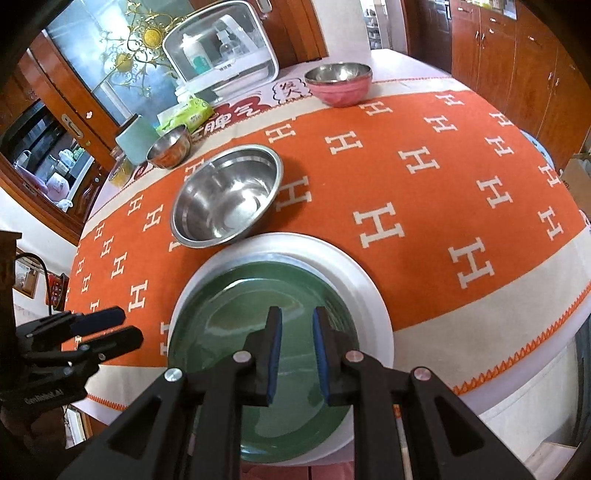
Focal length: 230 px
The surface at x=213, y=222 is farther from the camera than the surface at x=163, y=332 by five centimetres.
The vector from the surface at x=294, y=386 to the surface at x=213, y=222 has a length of twenty-three centimetres.
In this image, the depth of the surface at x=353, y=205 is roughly twenty-four centimetres.
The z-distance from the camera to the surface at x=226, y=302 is twenty centimetres.
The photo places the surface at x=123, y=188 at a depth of forty-eight centimetres.
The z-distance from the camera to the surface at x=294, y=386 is fifteen centimetres.
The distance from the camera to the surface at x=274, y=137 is thirty-four centimetres.
